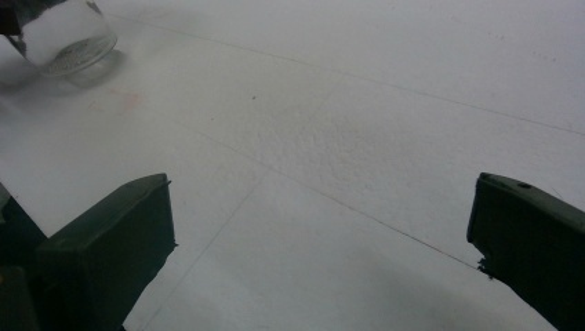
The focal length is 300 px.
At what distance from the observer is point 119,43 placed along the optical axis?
319mm

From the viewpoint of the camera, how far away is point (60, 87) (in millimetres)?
291

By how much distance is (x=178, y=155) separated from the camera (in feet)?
0.673

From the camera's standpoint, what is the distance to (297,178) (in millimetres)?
174

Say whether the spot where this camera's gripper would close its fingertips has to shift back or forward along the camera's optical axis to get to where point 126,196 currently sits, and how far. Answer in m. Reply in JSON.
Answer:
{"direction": "back", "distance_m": 0.039}

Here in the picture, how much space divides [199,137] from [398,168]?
0.134 m

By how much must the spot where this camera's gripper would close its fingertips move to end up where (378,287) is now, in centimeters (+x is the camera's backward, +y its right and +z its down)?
(-2.0, 3.0, 4.6)

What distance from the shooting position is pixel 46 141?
246mm

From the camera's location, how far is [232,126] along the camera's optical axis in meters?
0.210

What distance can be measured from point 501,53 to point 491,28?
29 millimetres

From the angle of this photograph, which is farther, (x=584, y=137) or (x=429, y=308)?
(x=584, y=137)

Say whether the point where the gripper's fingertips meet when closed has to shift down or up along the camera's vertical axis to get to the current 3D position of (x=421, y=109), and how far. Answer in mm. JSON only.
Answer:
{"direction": "up", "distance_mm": 43}

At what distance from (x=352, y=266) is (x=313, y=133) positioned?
0.086 meters

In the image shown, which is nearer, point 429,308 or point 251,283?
point 429,308

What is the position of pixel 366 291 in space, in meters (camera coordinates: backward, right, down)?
(-0.133, 0.033, 0.056)

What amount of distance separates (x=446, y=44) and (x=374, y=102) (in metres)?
0.075

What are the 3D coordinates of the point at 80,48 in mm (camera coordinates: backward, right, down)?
(-273, -194, -108)

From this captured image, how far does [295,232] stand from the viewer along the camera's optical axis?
6.12 inches

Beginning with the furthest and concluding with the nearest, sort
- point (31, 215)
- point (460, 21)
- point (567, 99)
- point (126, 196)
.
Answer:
point (460, 21), point (31, 215), point (567, 99), point (126, 196)

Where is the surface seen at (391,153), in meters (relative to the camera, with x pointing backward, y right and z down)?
(-0.171, 0.057, -0.007)

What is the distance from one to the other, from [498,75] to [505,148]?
0.059 metres

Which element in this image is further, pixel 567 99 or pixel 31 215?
pixel 31 215

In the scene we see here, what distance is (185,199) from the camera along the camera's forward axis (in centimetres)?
18.2

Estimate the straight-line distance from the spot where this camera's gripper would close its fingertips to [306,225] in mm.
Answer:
50

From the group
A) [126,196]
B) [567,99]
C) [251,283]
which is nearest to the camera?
[126,196]

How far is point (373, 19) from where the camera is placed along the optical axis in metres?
0.249

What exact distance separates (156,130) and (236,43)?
0.110 m
